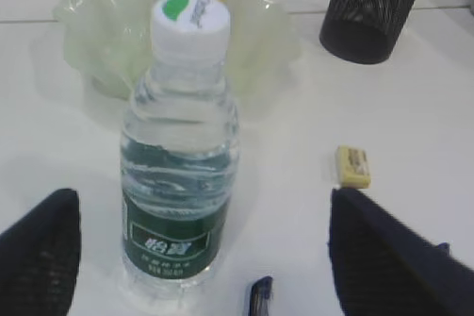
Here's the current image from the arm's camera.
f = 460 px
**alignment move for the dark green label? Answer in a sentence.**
Move 1.4 cm left and 7.6 cm down.

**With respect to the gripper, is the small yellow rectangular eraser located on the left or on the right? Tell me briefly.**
Right, judging by the image.

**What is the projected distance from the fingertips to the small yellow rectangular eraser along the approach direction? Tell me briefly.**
21.7 cm along the approach axis.

